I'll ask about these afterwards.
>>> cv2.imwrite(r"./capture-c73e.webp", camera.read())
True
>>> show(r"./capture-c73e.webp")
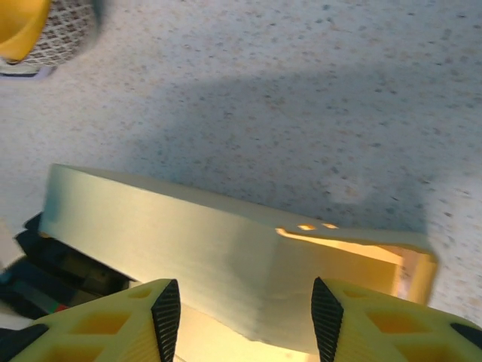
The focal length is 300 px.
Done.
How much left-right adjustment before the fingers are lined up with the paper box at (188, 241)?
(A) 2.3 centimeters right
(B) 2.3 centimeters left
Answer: B
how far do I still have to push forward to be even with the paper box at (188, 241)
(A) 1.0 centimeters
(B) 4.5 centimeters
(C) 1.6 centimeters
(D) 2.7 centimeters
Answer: D
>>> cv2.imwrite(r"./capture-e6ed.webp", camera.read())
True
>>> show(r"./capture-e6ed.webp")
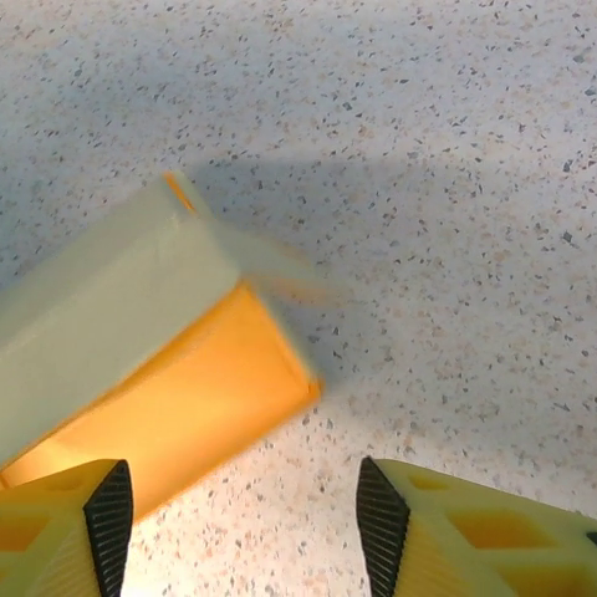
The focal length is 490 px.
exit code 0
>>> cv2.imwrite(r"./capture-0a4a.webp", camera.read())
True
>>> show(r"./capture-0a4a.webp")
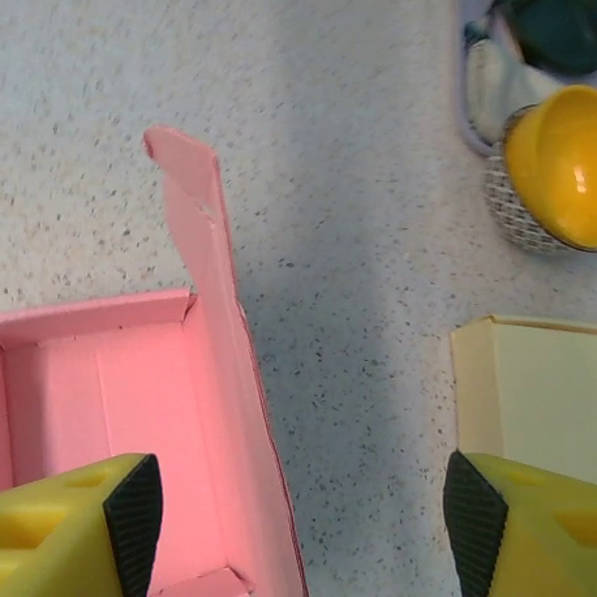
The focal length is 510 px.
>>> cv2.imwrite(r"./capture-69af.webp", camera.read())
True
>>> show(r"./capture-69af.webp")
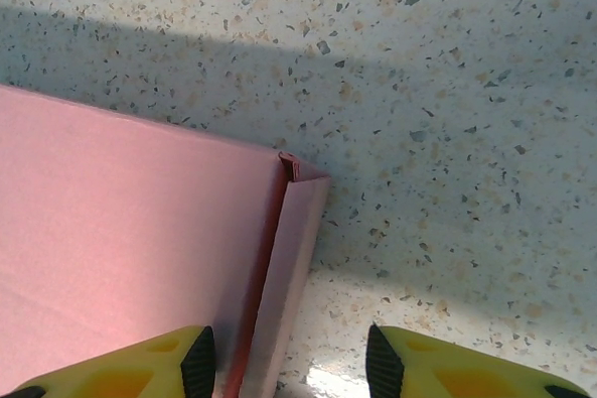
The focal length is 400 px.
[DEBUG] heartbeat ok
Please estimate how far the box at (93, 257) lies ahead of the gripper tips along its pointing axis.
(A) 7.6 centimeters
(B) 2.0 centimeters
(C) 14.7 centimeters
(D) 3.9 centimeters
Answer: B
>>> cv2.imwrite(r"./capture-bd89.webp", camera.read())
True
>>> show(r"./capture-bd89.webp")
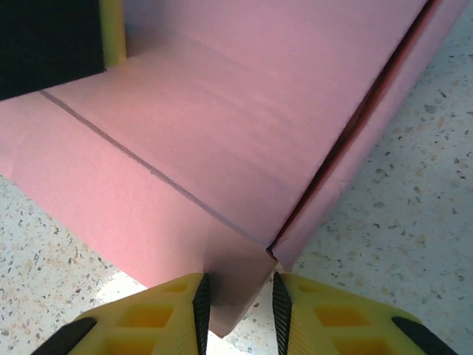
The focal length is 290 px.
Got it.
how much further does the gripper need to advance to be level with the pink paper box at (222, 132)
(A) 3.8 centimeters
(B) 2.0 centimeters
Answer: B
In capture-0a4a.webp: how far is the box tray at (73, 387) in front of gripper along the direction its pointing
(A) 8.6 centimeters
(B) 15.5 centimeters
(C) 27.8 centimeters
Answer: B
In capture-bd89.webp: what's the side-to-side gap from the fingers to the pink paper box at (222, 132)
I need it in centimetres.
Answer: 0.6 centimeters left
